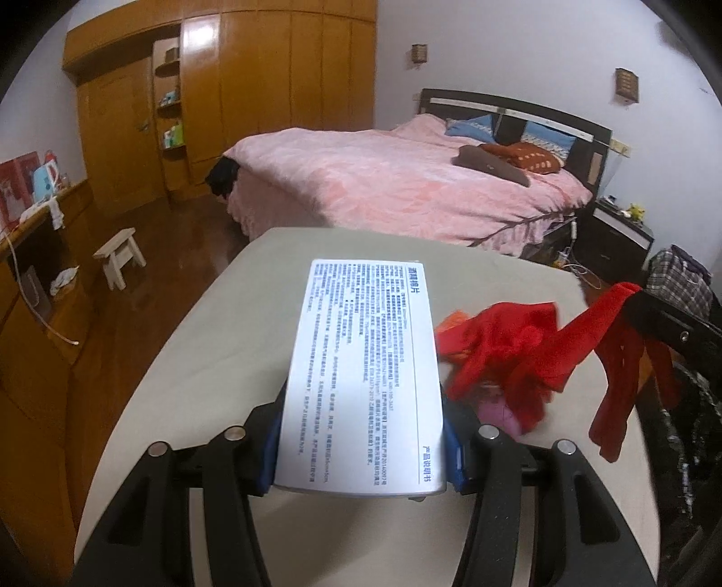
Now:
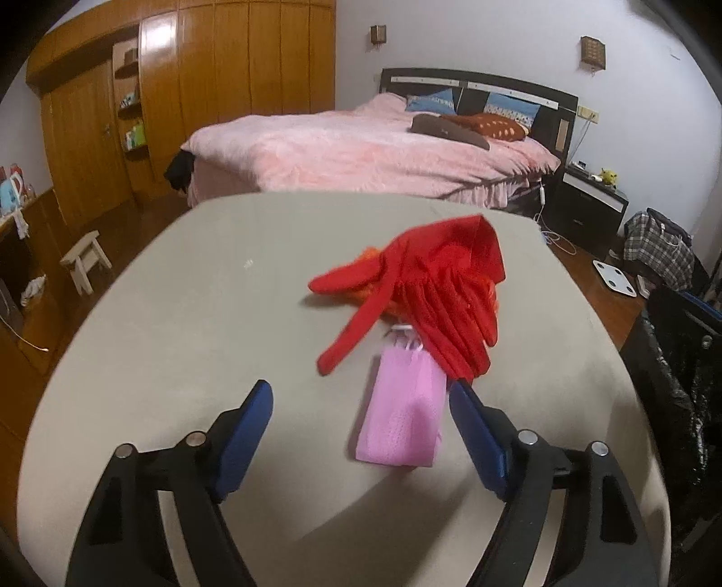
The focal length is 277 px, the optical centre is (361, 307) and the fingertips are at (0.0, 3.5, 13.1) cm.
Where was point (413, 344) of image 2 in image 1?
[496, 400]
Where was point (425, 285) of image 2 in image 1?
[512, 357]
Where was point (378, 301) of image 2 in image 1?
[476, 366]
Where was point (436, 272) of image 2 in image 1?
[520, 347]
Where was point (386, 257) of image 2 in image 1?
[482, 330]
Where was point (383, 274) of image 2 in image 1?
[479, 344]
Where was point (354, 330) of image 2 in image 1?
[459, 390]
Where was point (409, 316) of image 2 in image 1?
[497, 379]
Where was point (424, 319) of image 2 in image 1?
[507, 382]
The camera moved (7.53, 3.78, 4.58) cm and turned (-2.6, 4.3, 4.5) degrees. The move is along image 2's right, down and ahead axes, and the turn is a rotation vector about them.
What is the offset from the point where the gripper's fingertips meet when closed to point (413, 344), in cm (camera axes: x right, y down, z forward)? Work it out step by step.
Match in image 1: (496, 400)
Lens distortion: too large to triangulate
Depth ≈ 18.1 cm
Right of the camera = (x − centre x) × depth / focal length = (413 − 361) × 18.1 / 277 = 3.4 cm
Down from the camera = (y − centre y) × depth / focal length = (344 − 307) × 18.1 / 277 = 2.4 cm
Offset = (right, down, depth) − fingertips = (3.4, 2.4, 18.1) − (0.0, 3.5, 13.1) = (3.4, -1.1, 5.0) cm
Is that point where the fingertips would close? no
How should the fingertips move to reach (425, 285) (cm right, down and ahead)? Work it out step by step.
Match in image 1: (512, 357)
Lens distortion: too large to triangulate
Depth ≈ 17.9 cm
Right of the camera ≈ 4.3 cm
Down from the camera ≈ -1.5 cm
Offset = (right, down, depth) − fingertips = (4.3, -1.5, 17.9) − (0.0, 3.5, 13.1) = (4.3, -5.0, 4.8) cm
Is that point where the fingertips would close? no
